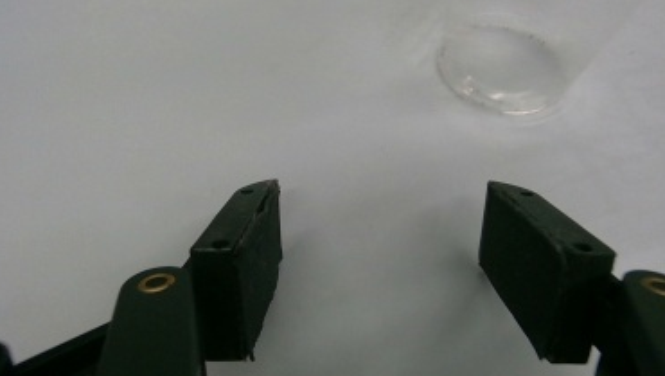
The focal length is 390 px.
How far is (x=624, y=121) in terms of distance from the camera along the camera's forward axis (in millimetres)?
136

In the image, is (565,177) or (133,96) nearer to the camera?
(565,177)

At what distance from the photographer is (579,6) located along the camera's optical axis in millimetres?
167

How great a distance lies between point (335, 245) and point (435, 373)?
0.043 meters

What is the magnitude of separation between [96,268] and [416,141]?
0.107m

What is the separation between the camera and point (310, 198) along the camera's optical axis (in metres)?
0.124

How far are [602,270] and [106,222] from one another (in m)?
0.129

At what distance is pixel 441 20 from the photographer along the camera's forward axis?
0.539 ft

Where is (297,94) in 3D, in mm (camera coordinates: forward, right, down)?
(146, -13, -35)

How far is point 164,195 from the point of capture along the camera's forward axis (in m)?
0.126

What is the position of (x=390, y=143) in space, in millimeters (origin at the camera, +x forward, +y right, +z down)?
(134, 20, -15)

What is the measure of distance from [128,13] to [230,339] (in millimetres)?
160

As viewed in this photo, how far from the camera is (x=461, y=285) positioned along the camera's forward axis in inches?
4.31

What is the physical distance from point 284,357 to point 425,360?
0.119 feet

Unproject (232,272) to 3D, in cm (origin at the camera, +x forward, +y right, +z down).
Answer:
(6.7, -1.7, 1.4)

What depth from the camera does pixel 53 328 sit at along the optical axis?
107 mm

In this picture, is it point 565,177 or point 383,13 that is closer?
point 565,177

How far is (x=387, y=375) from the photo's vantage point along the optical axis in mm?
99

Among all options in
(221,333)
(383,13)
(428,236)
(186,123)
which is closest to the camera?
(221,333)

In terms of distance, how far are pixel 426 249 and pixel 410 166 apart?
0.029 m

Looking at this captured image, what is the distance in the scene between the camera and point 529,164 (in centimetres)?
12.8

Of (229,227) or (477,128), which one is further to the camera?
(477,128)

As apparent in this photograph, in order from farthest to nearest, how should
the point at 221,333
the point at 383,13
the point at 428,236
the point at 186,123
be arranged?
the point at 383,13, the point at 186,123, the point at 428,236, the point at 221,333
